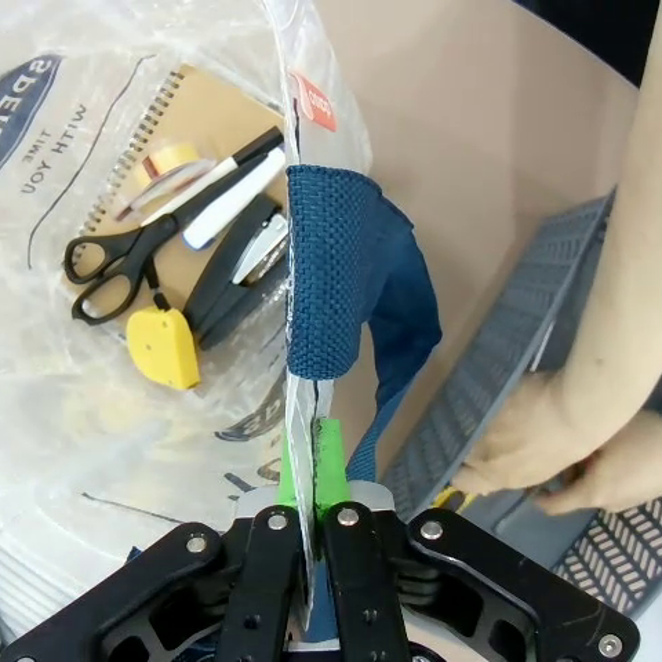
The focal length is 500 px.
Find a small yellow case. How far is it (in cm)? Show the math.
Location: (166, 348)
Endpoints: (155, 307), (168, 386)
Size in the image = sqrt((168 - 155)^2 + (386 - 307)^2) = 80 px
Physical size ≈ 6.0 cm
Depth = focal length * physical size / size in the image = 500 * 6.0 / 80 = 37.5 cm
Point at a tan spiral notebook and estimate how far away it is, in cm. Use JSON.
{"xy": [214, 112], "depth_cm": 36.5}
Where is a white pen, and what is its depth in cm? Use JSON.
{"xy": [236, 200], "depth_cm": 34.9}
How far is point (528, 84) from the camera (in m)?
0.321
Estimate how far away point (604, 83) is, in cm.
30.7
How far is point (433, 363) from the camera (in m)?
0.374
